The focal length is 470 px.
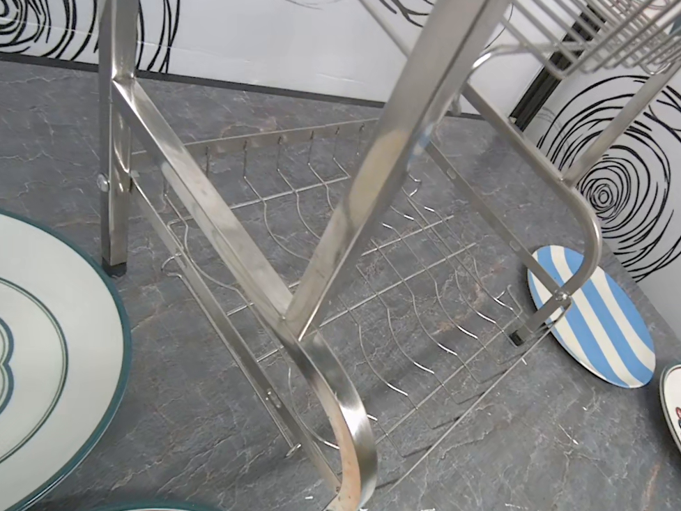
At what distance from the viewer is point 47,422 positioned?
0.278 meters

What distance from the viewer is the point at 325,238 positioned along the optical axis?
0.167 metres

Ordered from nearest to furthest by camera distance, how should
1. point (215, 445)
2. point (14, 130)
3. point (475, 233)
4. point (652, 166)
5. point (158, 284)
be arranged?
point (215, 445) → point (158, 284) → point (14, 130) → point (475, 233) → point (652, 166)

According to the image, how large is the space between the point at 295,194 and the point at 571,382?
1.152 feet

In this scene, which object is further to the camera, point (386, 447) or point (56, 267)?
point (386, 447)

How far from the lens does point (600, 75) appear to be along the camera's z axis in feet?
2.521

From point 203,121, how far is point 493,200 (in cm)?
38.3

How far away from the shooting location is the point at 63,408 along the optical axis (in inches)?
11.14

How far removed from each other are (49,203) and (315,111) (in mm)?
318

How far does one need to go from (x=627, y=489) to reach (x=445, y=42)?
1.559ft

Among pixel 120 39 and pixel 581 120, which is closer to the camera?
pixel 120 39

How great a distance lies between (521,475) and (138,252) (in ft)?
1.178

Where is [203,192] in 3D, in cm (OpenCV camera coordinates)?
(-6.2, -2.6, 23.1)

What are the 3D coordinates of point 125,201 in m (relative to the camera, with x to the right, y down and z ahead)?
(-0.132, -0.030, 0.317)

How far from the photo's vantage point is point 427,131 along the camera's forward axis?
0.131 m

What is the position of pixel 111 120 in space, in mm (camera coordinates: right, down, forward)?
(-119, -65, 273)

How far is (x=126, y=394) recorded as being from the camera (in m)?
0.311

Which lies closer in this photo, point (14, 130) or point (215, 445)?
point (215, 445)

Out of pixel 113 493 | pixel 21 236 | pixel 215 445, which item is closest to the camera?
pixel 113 493

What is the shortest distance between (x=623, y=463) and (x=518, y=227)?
1.011 feet

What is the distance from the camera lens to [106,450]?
0.942ft

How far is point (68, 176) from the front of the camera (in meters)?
0.402

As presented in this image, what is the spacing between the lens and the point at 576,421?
0.444 metres
